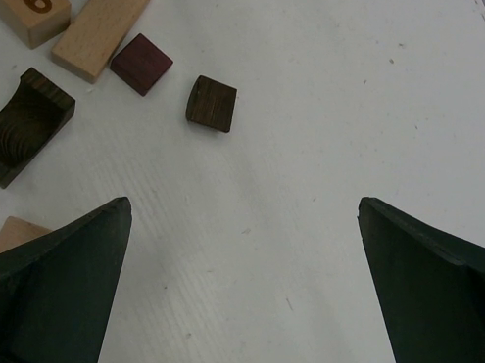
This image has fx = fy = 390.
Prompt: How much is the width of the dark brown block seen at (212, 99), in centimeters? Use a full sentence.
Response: Edge to edge, the dark brown block seen at (212, 99) spans 3.1 cm.

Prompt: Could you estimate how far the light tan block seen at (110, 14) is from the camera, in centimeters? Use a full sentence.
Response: From the lens, the light tan block seen at (110, 14) is about 24.6 cm away.

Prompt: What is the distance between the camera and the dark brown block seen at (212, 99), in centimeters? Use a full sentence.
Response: From the viewpoint of this photo, the dark brown block seen at (212, 99) is 26.3 cm away.

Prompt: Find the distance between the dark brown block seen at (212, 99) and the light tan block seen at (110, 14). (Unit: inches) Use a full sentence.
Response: The straight-line distance between the dark brown block seen at (212, 99) and the light tan block seen at (110, 14) is 3.3 in.

